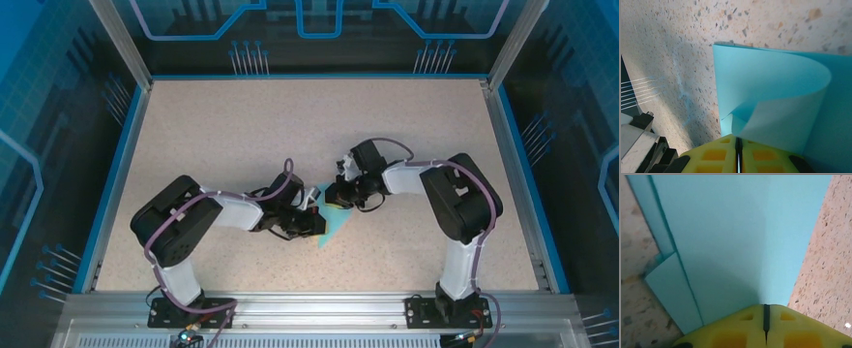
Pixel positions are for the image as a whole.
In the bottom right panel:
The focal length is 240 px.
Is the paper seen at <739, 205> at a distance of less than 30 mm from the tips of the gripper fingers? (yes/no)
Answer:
No.
